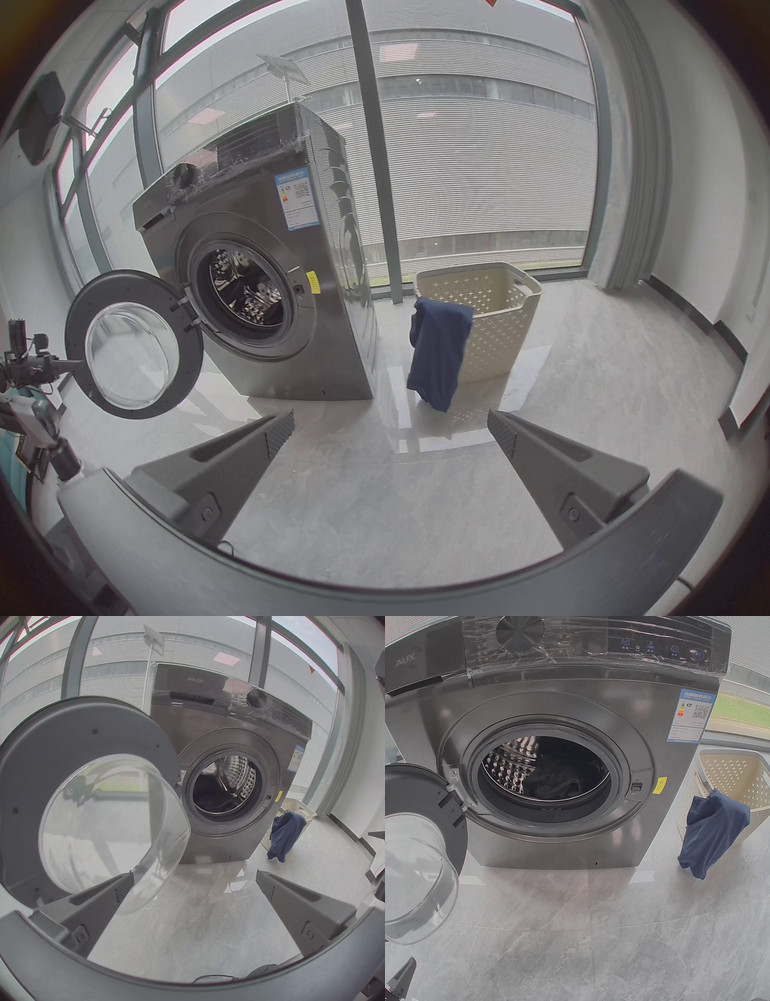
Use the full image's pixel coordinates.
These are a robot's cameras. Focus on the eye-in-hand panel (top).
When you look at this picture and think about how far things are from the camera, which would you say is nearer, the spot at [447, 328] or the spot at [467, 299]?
spot at [447, 328]
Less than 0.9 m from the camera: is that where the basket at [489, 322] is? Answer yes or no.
Yes
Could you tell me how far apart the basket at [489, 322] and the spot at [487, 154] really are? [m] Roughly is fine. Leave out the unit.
0.98
